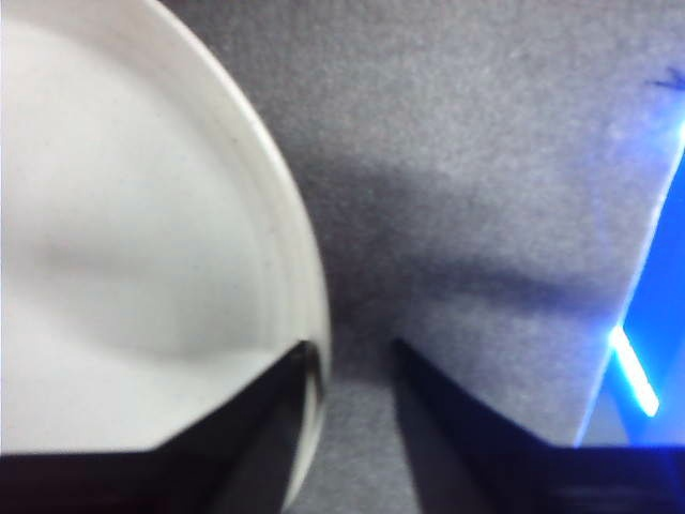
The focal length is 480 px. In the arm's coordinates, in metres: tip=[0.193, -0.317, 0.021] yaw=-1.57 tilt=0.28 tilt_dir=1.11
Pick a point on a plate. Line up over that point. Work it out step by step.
Plate: at (127, 235)
Going straight down, the gripper lands at: (361, 336)
Gap right in the image ~ -0.068 m
Gap up in the image ~ 0.031 m
Image right, in the arm's axes = (cos(yaw), sin(yaw)) = (cos(-1.57), sin(-1.57)) = (0.001, -1.000)
Image up, in the arm's axes = (-sin(yaw), cos(yaw)) = (1.000, 0.001)
Move = gap right * image right + gap up * image up = -0.068 * (0.001, -1.000) + 0.031 * (1.000, 0.001) = (0.031, 0.068) m
Target = tip + move = (0.193, -0.317) + (0.031, 0.068) = (0.224, -0.249) m
Distance to move = sqrt(0.031**2 + 0.068**2) = 0.075 m
Lined up before the move (within 0.02 m)? 0.075 >= 0.02, so no
